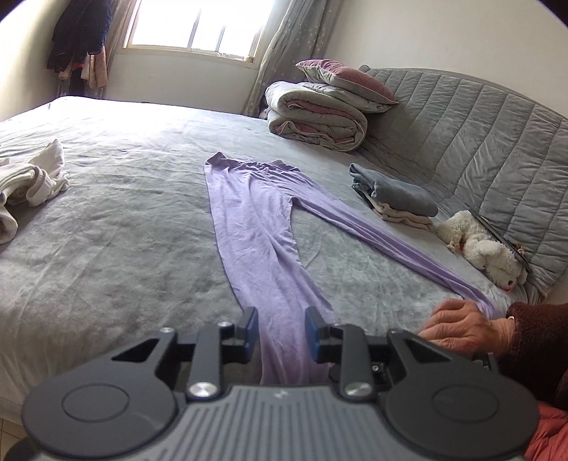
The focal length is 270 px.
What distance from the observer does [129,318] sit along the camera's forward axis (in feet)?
0.66

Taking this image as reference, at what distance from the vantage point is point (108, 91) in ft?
6.18

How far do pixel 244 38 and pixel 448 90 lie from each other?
2.23 metres

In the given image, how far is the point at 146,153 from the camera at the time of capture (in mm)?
558

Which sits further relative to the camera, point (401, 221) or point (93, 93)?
point (93, 93)

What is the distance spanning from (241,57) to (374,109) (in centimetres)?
178.6

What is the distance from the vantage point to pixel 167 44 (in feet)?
6.28

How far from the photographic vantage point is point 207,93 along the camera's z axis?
2253 mm

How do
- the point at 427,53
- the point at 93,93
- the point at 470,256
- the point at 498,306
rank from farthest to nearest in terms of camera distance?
the point at 93,93 > the point at 427,53 > the point at 470,256 > the point at 498,306

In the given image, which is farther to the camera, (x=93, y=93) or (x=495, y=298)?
(x=93, y=93)

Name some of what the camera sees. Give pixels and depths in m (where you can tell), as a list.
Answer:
- grey bed (106, 231): 0.288 m
- white garment (32, 177)
- quilted headboard (479, 141): 0.763 m
- white plush toy (486, 248): 0.522 m

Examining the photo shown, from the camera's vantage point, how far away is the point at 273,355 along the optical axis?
22.2cm

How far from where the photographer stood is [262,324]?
24.5 centimetres

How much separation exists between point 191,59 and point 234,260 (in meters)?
2.67

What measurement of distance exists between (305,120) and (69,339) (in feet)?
4.26

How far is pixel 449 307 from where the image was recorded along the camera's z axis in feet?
0.87

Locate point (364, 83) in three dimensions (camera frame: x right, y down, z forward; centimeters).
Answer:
(43.3, -85.6, 112.1)

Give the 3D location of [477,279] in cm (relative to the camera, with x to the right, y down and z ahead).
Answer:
(46.2, 7.0, 49.4)
